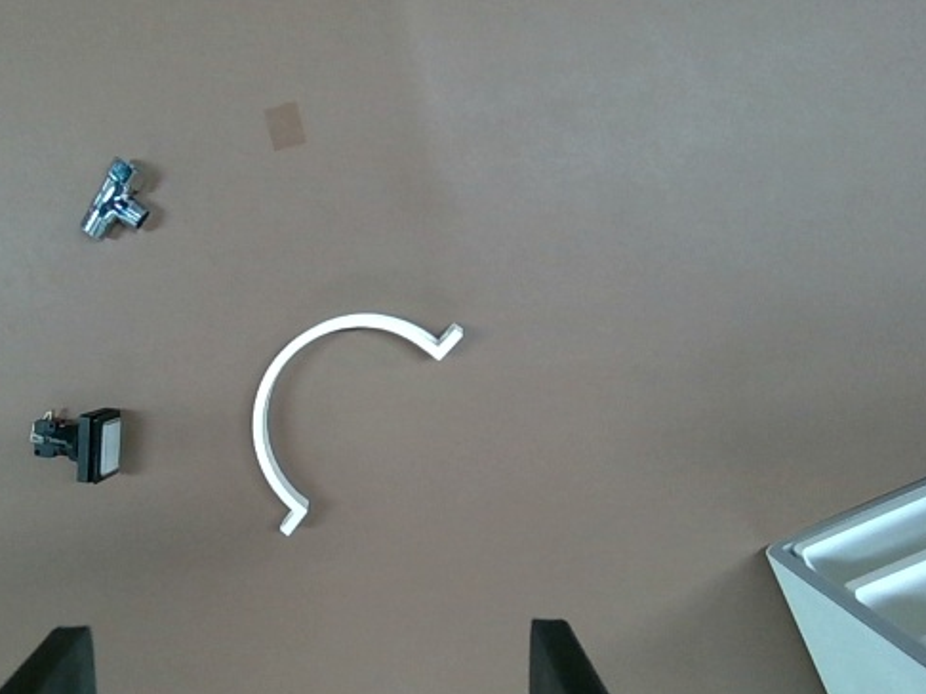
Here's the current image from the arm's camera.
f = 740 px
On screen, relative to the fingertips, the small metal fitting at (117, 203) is higher.
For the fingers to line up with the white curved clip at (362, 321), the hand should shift 1.0 cm right.
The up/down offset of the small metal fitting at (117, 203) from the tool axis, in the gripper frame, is 14.0 cm up.
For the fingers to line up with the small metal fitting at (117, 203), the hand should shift 16.3 cm left.
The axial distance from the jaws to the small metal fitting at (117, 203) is 36.7 cm.
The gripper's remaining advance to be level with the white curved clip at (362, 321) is 37.7 cm.
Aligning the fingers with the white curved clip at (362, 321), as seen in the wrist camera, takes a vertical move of 5.7 cm up.
